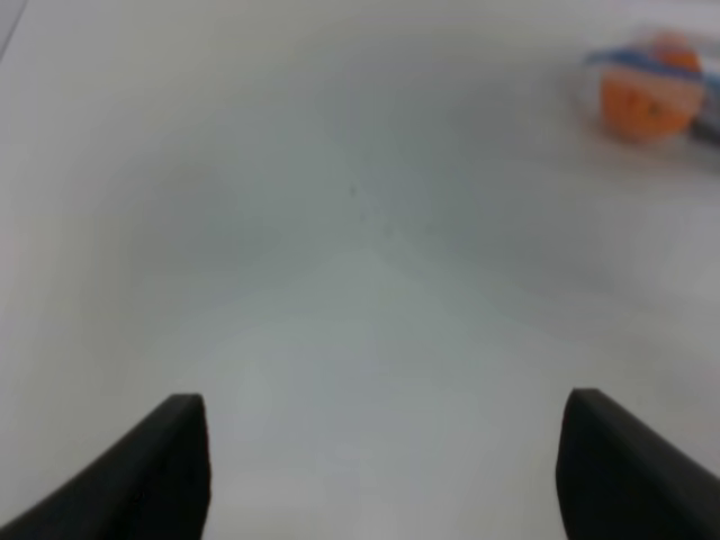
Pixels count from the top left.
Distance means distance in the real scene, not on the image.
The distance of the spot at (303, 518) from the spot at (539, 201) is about 29.1 centimeters.
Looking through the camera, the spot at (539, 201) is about 52.8 centimeters away.
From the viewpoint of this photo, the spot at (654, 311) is 48.6 centimeters away.
